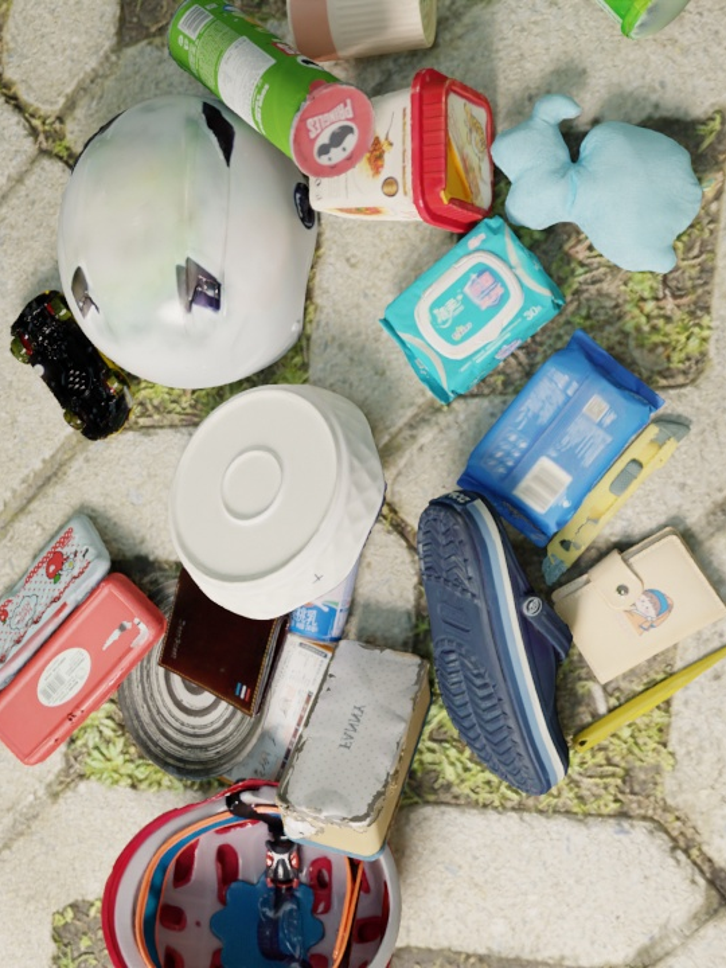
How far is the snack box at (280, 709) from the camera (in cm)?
108.8
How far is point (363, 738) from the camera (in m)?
0.965
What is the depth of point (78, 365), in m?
1.109
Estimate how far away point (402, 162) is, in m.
0.927
